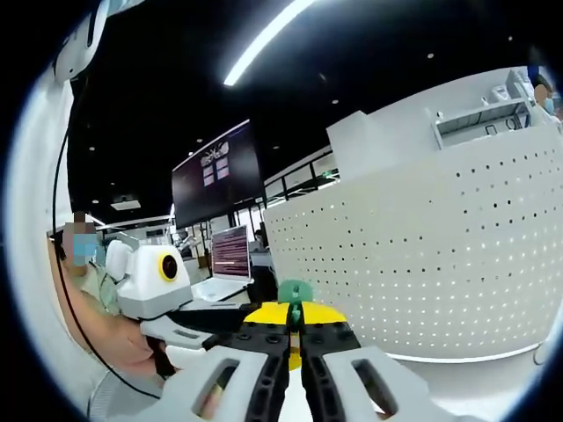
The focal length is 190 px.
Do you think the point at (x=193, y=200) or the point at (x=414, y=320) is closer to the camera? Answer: The point at (x=193, y=200) and the point at (x=414, y=320) differ in depth, and the closer of them is the point at (x=414, y=320).
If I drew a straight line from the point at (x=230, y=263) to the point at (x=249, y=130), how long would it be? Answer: As the crow flies, the point at (x=230, y=263) to the point at (x=249, y=130) is 598 mm.
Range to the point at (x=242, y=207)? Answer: From the lens, the point at (x=242, y=207) is about 699 mm away.
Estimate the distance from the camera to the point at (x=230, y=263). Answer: The camera sees the point at (x=230, y=263) at a depth of 826 mm.
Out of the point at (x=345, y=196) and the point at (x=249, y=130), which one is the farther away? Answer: Of the point at (x=345, y=196) and the point at (x=249, y=130), the one sitting further away is the point at (x=249, y=130).
